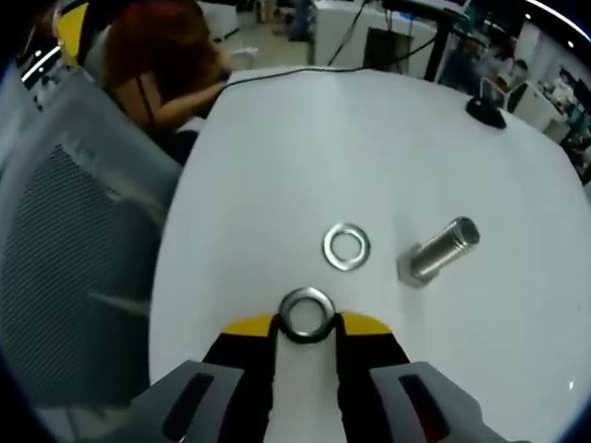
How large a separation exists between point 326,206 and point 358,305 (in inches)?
3.17

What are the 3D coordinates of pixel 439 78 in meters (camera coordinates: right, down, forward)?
(1.197, -1.194, 1.187)

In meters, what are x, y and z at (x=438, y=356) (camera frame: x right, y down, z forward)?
(0.105, 0.100, 0.109)

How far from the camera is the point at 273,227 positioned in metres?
0.164

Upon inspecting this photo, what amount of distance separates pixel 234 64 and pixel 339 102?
2.002ft

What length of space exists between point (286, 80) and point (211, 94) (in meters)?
0.295

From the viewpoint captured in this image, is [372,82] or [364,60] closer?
[372,82]

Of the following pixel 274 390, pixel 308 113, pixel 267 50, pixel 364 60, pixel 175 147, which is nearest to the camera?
pixel 274 390

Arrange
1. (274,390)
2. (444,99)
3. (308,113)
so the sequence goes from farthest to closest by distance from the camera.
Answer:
(444,99) → (308,113) → (274,390)

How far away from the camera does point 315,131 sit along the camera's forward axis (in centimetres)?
21.5

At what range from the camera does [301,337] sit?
11.9 cm

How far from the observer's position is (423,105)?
0.247m

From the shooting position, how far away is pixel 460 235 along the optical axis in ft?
0.275

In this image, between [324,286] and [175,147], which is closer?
[324,286]

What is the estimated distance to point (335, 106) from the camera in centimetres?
23.8

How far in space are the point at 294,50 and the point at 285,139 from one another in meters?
2.999

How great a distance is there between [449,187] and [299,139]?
6.48 inches

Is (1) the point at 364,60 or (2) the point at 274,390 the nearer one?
(2) the point at 274,390

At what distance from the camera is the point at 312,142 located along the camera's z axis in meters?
0.206

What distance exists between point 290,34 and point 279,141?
3659 millimetres

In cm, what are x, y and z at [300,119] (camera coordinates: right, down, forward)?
(0.6, -11.7, 22.7)

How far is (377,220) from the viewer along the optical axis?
16.3cm

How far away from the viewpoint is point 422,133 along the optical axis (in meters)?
0.215
